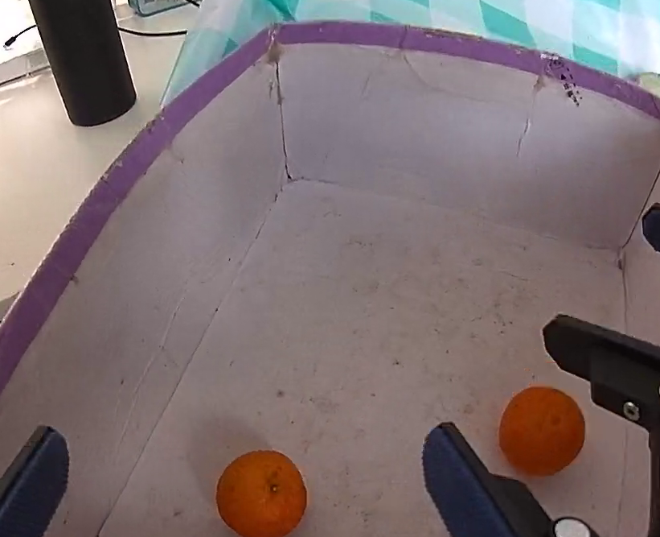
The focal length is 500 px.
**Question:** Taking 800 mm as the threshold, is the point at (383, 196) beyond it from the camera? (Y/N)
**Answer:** N

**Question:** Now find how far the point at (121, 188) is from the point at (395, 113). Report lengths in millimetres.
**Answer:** 174 mm

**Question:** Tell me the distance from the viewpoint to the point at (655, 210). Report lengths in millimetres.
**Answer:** 154 mm

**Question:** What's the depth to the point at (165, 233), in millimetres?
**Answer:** 217 mm

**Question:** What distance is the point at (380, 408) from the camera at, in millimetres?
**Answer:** 237 mm

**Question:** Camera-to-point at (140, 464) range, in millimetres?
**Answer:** 215 mm

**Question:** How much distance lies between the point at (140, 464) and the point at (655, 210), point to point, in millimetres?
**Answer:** 250 mm

